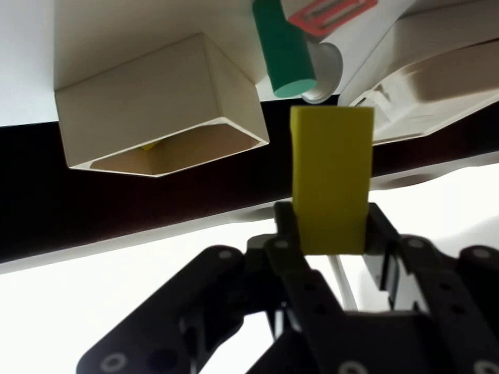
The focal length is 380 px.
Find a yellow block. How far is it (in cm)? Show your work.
Location: (332, 178)
Edges: (332, 106), (332, 255)
Size in pixels = 255 − 106 = 149 px
Real size ≈ 6.0 cm
Depth = focal length × real size ÷ size in pixels = 380 × 6.0 ÷ 149 = 15.3 cm
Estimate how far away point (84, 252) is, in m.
0.933
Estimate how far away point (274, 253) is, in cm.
12.1
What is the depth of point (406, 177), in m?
1.549
